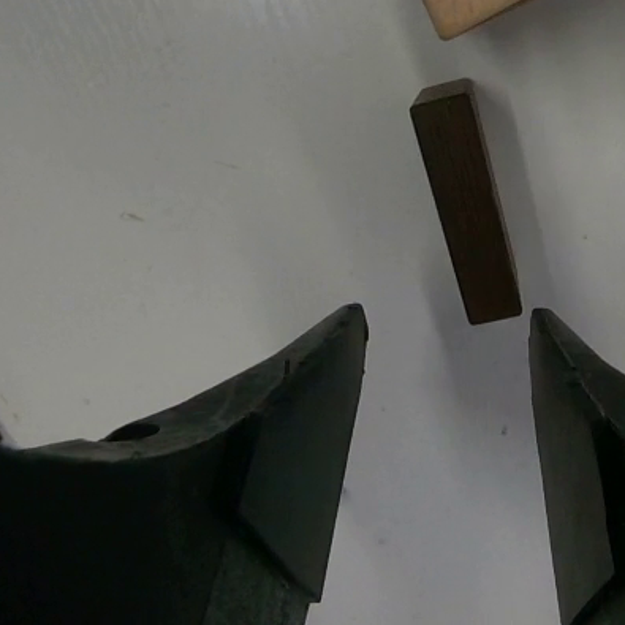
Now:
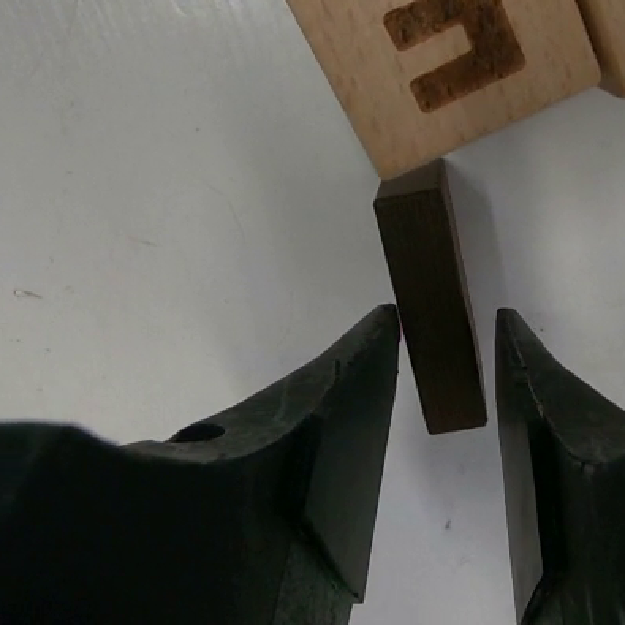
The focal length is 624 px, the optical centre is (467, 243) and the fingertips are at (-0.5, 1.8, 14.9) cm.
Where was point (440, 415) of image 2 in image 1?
[480, 305]
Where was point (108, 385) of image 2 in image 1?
[198, 302]
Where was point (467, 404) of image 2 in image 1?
[505, 293]
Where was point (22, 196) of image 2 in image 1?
[128, 128]
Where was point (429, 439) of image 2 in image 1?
[471, 330]
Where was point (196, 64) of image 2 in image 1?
[272, 0]
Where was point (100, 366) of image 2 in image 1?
[192, 283]
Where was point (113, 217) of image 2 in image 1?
[203, 144]
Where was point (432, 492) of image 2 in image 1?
[485, 396]
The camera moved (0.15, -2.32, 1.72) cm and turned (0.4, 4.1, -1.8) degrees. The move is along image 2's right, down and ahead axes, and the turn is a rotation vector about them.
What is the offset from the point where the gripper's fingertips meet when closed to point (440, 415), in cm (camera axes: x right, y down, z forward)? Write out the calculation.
In image 1: (480, 305)
Lens distortion: small
Without the rotation = (480, 305) rotated by (-0.4, -4.1, 1.8) degrees = (433, 309)
Shift in y = 309 - 415 = -106 px
Pixels from centre = 309 - 243 = 66 px
Depth = (focal length * move down - pixels from centre * move ahead) / shift = (624 * (-2.32) - 66 * 1.72) / (-106) = (-1447.68 - 113.52) / (-106) = -1561.2 / (-106) = 14.7 cm
Right of the camera = (x - centre x) * depth / focal length = (440 - 467) * 14.7 / 624 = -0.6 cm
Down from the camera = (y - centre y) * depth / focal length = (415 - 243) * 14.7 / 624 = 4.1 cm
Offset = (right, down, depth) - fingertips = (-0.6, 4.1, 14.7) - (-0.5, 1.8, 14.9) = (-0.1, 2.3, -0.2) cm
Is that point where the fingertips would close? maybe
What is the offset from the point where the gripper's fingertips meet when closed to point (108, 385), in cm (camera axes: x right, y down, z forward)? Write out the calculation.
In image 1: (198, 302)
Lens distortion: small
Without the rotation = (198, 302) rotated by (-0.4, -4.1, 1.8) degrees = (141, 299)
Shift in y = 299 - 385 = -86 px
Pixels from centre = 299 - 243 = 56 px
Depth = (focal length * move down - pixels from centre * move ahead) / shift = (624 * (-2.32) - 56 * 1.72) / (-86) = (-1447.68 - 96.32) / (-86) = -1544 / (-86) = 18.0 cm
Right of the camera = (x - centre x) * depth / focal length = (108 - 467) * 18.0 / 624 = -10.4 cm
Down from the camera = (y - centre y) * depth / focal length = (385 - 243) * 18.0 / 624 = 4.1 cm
Offset = (right, down, depth) - fingertips = (-10.4, 4.1, 18.0) - (-0.5, 1.8, 14.9) = (-9.9, 2.3, 3.1) cm
Is that point where the fingertips would close? no
